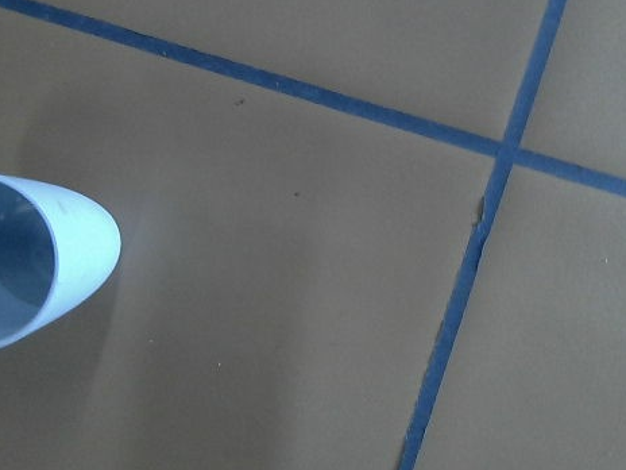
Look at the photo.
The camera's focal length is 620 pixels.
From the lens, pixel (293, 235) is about 37.0 cm away.
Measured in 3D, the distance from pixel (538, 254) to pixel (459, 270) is 4.7 cm.
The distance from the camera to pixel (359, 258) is 36.8 cm.
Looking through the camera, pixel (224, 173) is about 37.0 cm away.
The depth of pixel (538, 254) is 36.1 cm.
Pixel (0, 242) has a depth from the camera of 34.7 cm.
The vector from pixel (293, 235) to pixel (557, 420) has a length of 18.7 cm.
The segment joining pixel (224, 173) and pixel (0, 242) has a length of 12.9 cm.
